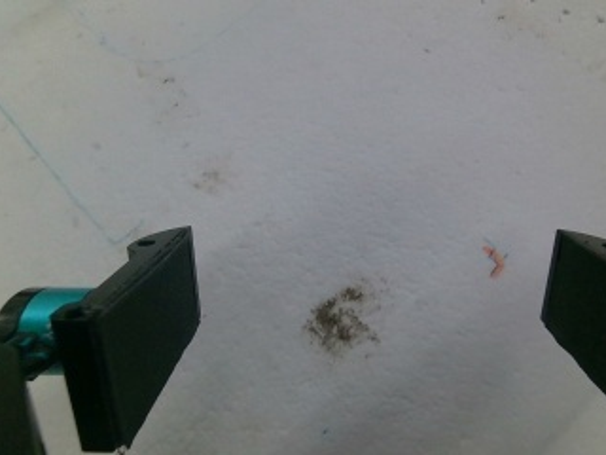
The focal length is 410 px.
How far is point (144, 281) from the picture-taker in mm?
78

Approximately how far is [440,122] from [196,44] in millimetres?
113

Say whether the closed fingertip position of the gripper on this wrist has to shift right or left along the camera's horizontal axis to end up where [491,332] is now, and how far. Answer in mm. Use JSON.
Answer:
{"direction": "right", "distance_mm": 42}

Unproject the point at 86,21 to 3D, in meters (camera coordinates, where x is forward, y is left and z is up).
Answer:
(0.201, 0.103, 0.098)

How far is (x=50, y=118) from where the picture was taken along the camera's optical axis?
0.179 meters

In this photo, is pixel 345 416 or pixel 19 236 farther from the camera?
pixel 19 236

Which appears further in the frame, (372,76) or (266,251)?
(372,76)

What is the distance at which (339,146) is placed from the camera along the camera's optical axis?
0.155 m

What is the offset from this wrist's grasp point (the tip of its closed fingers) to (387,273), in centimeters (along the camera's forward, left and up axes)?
(2.5, -1.1, -0.9)

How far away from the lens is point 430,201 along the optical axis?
14.3 centimetres

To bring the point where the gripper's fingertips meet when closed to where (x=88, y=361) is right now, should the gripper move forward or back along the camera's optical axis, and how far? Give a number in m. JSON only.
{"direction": "back", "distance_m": 0.047}

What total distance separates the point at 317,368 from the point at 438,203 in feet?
0.229

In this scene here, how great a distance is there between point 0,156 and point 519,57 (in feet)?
0.709

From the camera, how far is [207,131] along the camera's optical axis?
166 millimetres

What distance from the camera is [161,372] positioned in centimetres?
8.3

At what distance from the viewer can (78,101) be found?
0.593 ft

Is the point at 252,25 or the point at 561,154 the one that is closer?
the point at 561,154

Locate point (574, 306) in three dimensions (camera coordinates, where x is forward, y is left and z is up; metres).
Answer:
(0.085, -0.059, -0.017)

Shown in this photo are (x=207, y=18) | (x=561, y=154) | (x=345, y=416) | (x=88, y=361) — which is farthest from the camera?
(x=207, y=18)

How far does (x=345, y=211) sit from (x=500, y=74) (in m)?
0.086

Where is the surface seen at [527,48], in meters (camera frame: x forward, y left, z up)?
(0.163, -0.093, 0.074)

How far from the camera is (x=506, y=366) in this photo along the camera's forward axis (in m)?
0.121

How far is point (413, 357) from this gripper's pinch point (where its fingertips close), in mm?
41

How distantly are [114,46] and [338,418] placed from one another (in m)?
0.184

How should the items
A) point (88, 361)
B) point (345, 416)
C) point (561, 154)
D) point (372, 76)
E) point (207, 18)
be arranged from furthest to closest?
point (207, 18) → point (372, 76) → point (561, 154) → point (345, 416) → point (88, 361)

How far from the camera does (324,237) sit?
0.470 ft

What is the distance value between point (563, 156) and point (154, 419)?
16.5 centimetres
